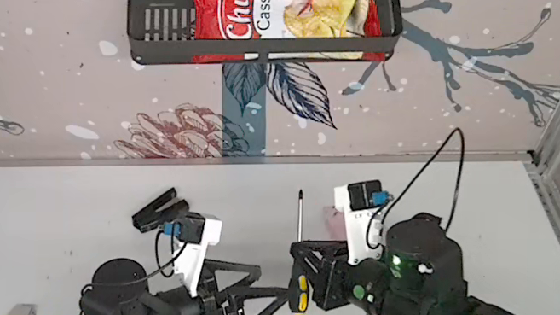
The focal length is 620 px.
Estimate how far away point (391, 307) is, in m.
0.650
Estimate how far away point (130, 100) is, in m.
1.175
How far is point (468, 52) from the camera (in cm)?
110.3
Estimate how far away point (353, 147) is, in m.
1.258
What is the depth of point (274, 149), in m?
1.262
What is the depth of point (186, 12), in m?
0.959
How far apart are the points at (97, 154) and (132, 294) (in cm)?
69.2
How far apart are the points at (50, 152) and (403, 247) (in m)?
0.858
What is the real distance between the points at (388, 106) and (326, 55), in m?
0.322
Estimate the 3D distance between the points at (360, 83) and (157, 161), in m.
0.428
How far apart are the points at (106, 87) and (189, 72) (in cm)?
15.5
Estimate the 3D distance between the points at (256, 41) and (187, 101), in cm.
30.6
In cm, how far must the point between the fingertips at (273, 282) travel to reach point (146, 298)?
18.7
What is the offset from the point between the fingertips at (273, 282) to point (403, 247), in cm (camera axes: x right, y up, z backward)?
11.3, 5.0, 15.2
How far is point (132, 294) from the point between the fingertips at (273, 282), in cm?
19.8
